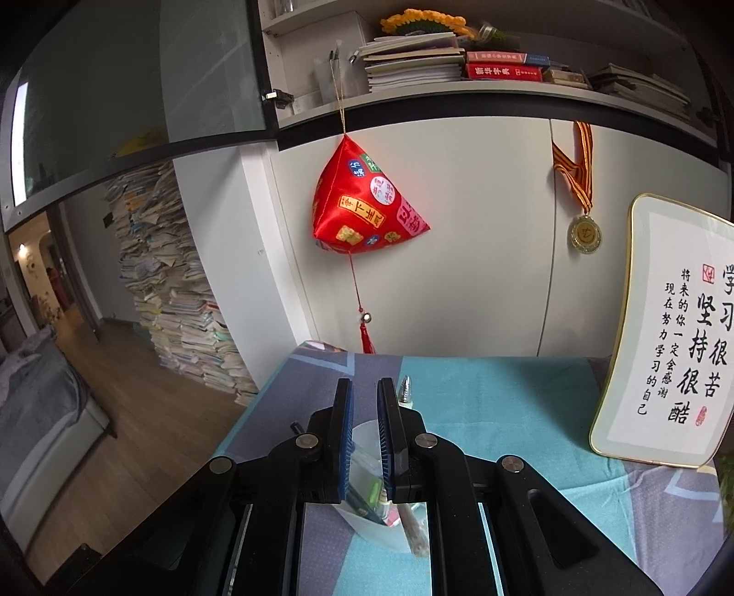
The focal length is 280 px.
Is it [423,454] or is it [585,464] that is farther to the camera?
[585,464]

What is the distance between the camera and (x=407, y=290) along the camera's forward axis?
1.819ft

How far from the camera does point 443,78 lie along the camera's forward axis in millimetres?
364

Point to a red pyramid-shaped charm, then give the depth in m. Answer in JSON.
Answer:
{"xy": [362, 206], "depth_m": 0.370}

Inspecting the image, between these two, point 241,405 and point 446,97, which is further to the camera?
point 241,405

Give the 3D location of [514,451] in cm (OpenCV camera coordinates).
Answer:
(14.1, 13.0, 21.6)

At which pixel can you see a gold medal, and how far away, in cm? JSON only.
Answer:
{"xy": [585, 234], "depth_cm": 36.4}

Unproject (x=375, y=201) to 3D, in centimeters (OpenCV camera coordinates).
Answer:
(1.5, -16.0, 38.1)

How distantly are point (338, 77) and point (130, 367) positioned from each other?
2055 mm

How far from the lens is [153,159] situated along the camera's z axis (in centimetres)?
26.3

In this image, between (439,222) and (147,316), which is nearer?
(439,222)

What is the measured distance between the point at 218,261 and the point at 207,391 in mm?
841

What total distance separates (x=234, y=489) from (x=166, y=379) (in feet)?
5.403

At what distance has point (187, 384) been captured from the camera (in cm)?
121.6

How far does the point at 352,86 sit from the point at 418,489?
23.52 inches

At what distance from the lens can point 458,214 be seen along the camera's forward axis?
17.48 inches

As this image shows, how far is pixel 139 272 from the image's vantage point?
95.5cm

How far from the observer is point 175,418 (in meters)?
1.010

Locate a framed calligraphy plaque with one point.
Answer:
[664,330]

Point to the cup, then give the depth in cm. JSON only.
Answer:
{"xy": [367, 523], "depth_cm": 12.0}

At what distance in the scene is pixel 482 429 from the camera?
0.248 meters
